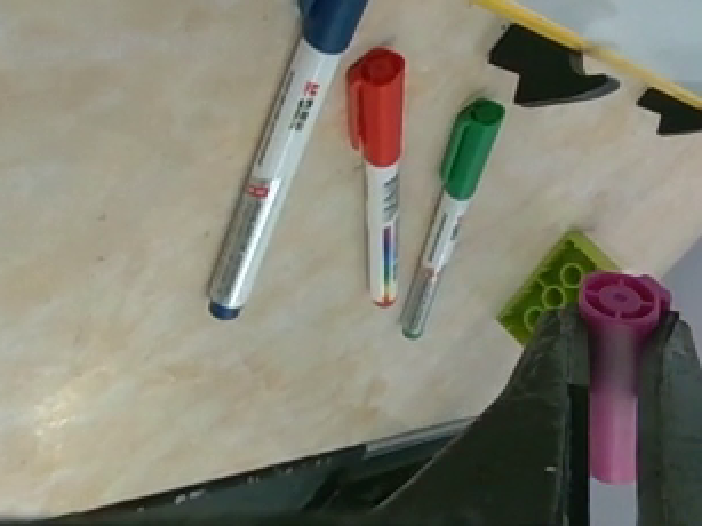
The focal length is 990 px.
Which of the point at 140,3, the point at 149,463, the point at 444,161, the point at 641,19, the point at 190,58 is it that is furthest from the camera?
the point at 149,463

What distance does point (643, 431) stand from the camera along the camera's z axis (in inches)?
3.87

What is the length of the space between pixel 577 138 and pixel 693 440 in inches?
12.92

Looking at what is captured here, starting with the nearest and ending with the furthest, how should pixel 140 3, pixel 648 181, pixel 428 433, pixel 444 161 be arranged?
pixel 140 3
pixel 444 161
pixel 648 181
pixel 428 433

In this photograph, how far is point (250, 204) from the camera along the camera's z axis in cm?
27.0

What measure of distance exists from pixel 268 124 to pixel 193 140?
0.83 inches

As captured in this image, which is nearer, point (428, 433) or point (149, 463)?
point (149, 463)

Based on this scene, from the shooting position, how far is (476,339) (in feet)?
1.750

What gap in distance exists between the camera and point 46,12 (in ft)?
0.619

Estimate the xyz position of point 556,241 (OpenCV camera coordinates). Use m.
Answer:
(0.105, -0.011, 0.501)

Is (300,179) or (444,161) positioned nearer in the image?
(300,179)

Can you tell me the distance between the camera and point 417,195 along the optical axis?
34.5 centimetres

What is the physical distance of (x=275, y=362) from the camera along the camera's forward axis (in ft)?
1.223

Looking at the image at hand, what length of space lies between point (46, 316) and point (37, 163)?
0.183 ft

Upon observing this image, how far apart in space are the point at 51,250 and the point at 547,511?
7.22 inches

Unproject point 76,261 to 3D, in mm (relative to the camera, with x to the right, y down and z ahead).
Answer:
(-61, -1, 252)

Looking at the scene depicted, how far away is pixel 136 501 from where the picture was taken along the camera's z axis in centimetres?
38.4

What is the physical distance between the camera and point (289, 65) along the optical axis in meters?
0.244

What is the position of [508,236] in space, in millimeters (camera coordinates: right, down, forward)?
(71, -12, 444)

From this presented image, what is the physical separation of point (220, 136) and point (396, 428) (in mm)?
335

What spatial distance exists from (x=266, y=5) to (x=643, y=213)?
1.333ft

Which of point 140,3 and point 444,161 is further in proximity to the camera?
point 444,161

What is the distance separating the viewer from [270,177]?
26.1 centimetres
